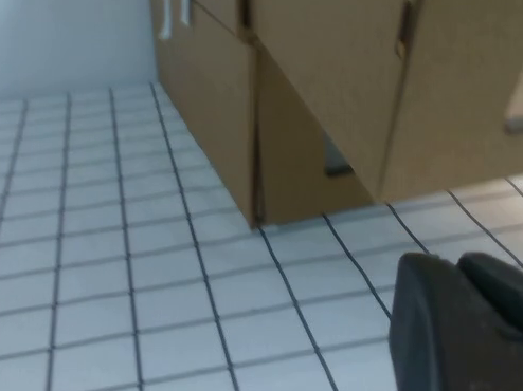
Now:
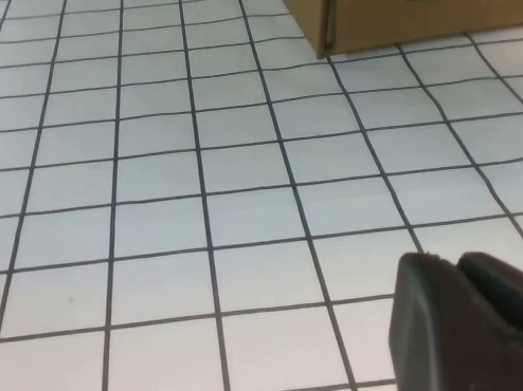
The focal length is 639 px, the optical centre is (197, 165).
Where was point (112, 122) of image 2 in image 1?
[50, 307]
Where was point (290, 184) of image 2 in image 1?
[227, 367]
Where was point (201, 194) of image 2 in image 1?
[138, 385]
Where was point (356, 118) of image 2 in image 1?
[288, 290]
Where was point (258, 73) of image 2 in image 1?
[195, 248]
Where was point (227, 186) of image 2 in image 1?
[164, 372]
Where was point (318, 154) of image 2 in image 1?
[253, 331]
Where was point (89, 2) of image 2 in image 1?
[32, 182]
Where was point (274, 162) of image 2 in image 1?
[211, 343]
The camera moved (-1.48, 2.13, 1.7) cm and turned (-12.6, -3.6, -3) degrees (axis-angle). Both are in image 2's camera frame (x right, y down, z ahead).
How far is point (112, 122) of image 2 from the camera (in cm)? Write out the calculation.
In image 1: (50, 307)
Lens distortion: small
Without the rotation = (50, 307) rotated by (12.6, 3.6, 3) degrees = (91, 157)
Shift in y = 157 - 122 = 35 px
Pixels from centre = 157 - 165 = -8 px
Depth = (focal length * move down - pixels from centre * move ahead) / shift = (639 * 2.13 - (-8) * 1.7) / 35 = (1361.07 - (-13.6)) / 35 = 1374.67 / 35 = 39.3 cm
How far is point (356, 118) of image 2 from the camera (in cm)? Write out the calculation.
In image 1: (288, 290)
Lens distortion: small
Without the rotation = (288, 290) rotated by (12.6, 3.6, 3) degrees = (324, 154)
Shift in y = 154 - 118 = 36 px
Pixels from centre = 154 - 165 = -11 px
Depth = (focal length * move down - pixels from centre * move ahead) / shift = (639 * 2.13 - (-11) * 1.7) / 36 = (1361.07 - (-18.7)) / 36 = 1379.77 / 36 = 38.3 cm
